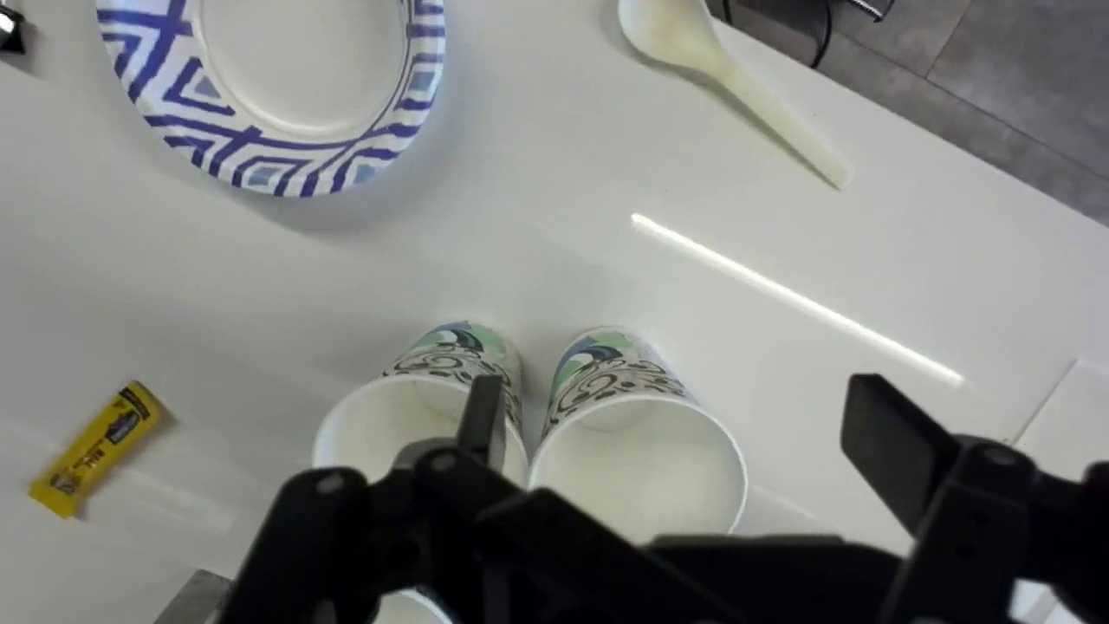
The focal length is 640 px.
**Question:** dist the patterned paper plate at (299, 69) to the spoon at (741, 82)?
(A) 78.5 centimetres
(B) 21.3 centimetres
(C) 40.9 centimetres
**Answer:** B

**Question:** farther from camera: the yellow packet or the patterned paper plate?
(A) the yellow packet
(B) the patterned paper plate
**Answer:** A

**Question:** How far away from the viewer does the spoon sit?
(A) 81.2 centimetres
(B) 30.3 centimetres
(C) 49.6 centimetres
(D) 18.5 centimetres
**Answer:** B

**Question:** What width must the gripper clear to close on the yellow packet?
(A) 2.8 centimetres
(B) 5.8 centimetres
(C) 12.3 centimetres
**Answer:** A

